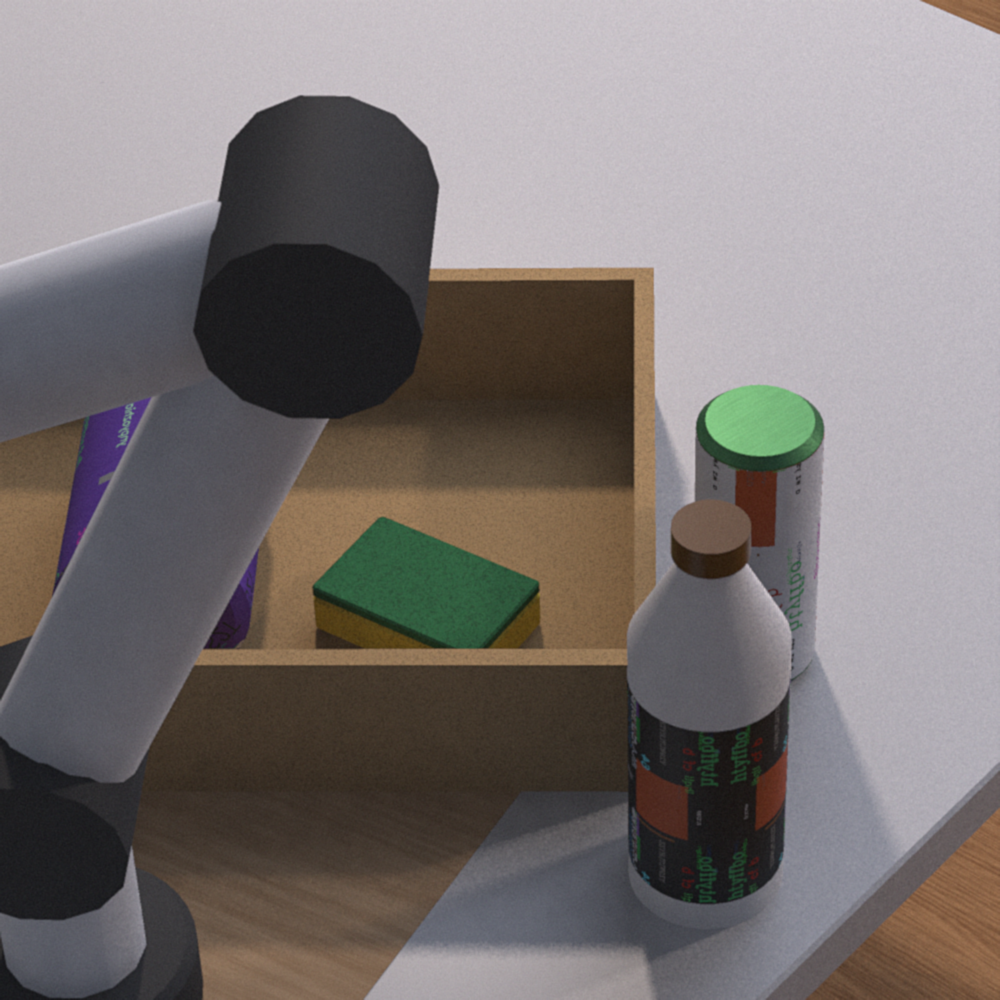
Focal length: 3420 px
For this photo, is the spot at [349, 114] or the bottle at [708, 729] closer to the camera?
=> The spot at [349, 114].
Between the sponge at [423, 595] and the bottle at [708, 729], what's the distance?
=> Roughly 0.22 meters.
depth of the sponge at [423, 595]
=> Roughly 1.49 meters.
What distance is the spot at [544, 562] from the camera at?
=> Roughly 1.54 meters.
